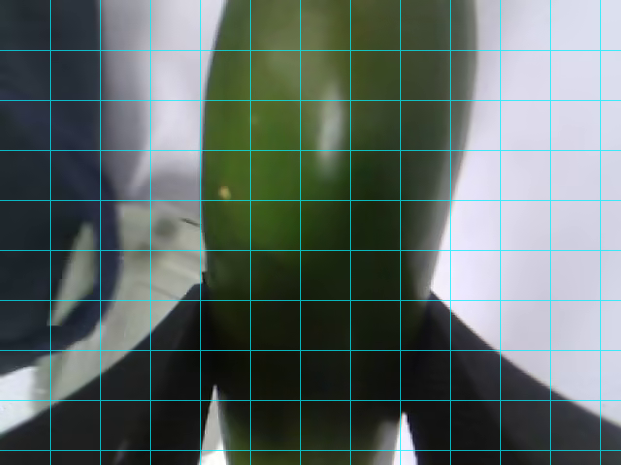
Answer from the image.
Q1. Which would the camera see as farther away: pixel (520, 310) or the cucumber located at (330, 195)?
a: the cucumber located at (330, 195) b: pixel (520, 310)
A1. b

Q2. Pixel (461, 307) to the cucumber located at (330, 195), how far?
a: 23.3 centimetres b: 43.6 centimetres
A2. a

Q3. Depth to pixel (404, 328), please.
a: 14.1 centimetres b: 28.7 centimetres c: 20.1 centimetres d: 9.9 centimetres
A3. d

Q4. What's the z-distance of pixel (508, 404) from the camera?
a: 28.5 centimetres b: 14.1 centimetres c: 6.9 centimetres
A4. c

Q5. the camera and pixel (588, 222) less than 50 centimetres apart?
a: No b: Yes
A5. b

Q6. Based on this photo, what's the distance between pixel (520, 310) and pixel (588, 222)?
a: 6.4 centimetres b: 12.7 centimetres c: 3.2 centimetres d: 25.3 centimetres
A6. a

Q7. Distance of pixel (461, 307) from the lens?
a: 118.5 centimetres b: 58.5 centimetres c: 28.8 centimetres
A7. c

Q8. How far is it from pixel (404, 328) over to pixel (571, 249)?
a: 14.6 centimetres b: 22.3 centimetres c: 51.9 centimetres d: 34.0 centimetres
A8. b

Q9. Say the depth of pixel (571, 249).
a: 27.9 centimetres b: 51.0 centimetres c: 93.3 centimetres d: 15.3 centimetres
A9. a

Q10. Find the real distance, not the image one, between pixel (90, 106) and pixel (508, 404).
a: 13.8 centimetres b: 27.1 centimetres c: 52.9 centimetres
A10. b

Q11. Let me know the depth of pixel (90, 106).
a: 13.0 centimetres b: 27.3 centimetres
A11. b

